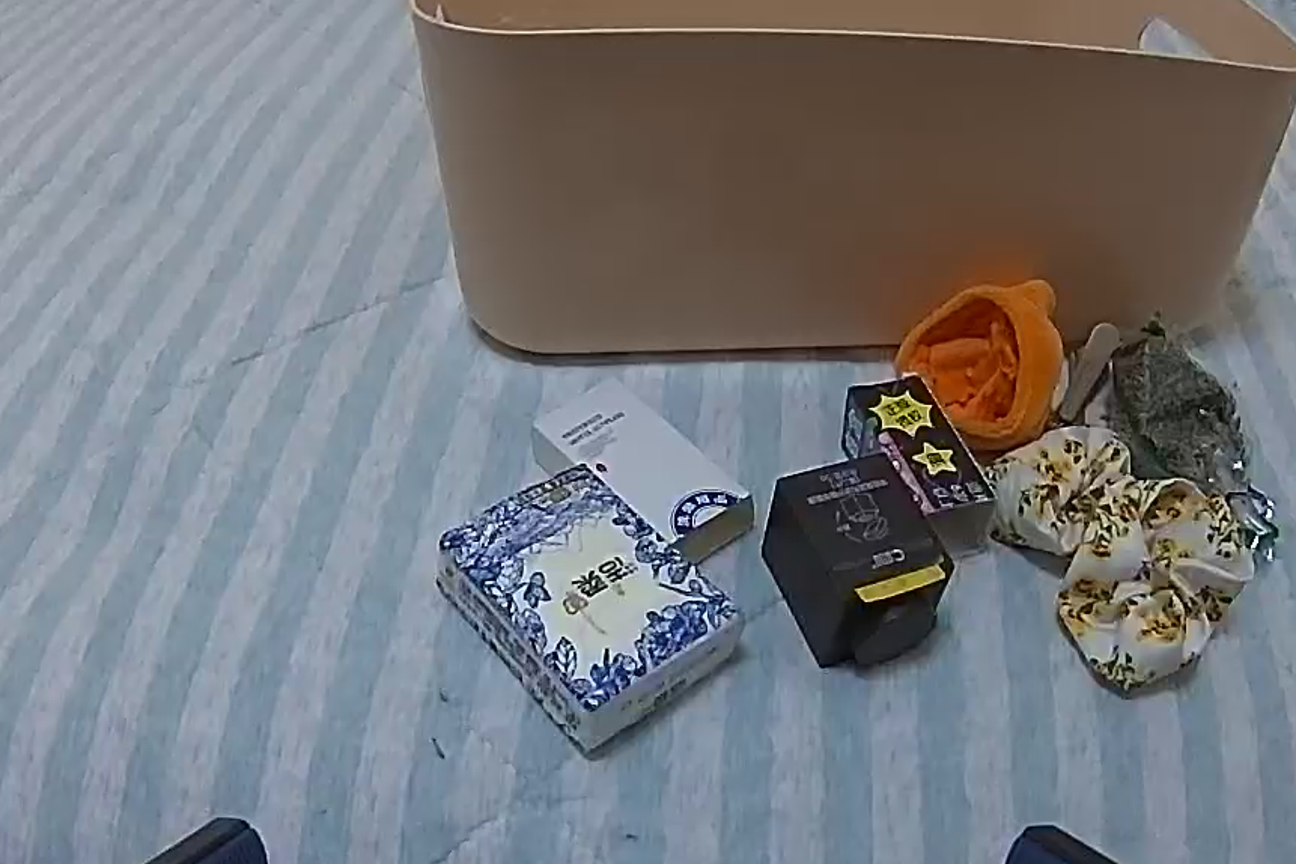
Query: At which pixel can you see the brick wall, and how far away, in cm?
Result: Brick wall not visible
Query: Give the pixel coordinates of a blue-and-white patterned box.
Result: column 584, row 613
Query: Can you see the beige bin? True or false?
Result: True
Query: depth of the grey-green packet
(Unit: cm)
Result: Around 31.9 centimetres
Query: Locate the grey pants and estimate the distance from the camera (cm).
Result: Not visible
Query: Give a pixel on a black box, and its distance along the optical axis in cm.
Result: column 858, row 560, 27.0 centimetres
